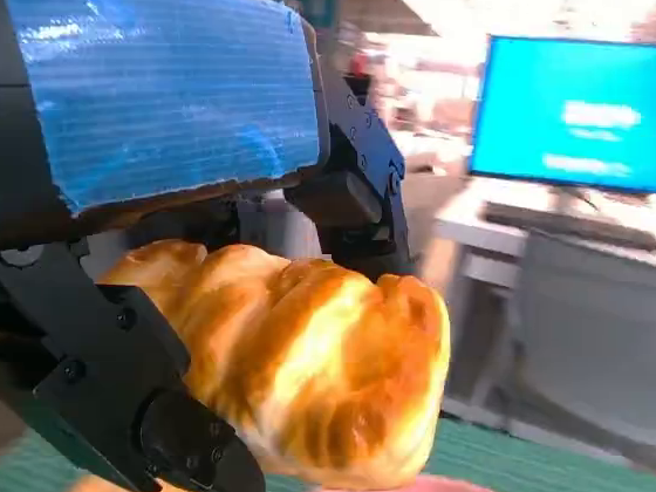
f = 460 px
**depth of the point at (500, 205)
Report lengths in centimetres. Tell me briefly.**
Looks like 126.2 cm.

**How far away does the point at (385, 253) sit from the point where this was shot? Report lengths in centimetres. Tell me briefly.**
Roughly 13.7 cm.

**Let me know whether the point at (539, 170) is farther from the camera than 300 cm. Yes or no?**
No

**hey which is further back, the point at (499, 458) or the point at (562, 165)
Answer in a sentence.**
The point at (562, 165), it's more distant.

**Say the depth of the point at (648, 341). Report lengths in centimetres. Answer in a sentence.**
I'd estimate 91.9 cm.

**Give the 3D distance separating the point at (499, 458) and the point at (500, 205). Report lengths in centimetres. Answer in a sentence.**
My estimate is 94.5 cm.

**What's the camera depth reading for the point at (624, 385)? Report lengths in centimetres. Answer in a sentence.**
It's about 96.4 cm away.

